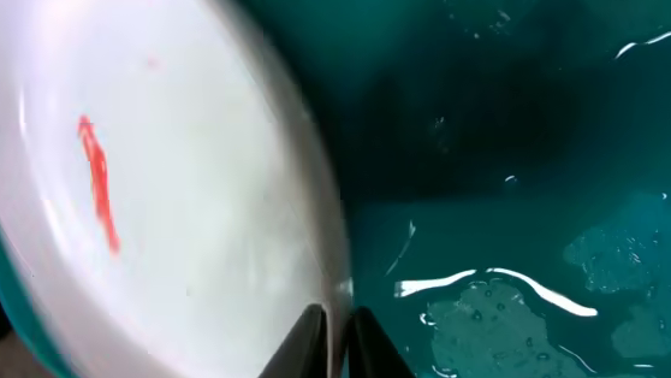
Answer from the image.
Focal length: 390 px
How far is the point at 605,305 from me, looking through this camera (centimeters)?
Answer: 10.9 cm
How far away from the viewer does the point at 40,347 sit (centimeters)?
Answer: 20.3 cm
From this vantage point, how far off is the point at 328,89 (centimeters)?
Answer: 11.9 cm
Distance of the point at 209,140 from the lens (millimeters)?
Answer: 125 mm
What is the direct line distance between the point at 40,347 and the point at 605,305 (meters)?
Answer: 0.253 m
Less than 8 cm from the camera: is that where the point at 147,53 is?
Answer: no
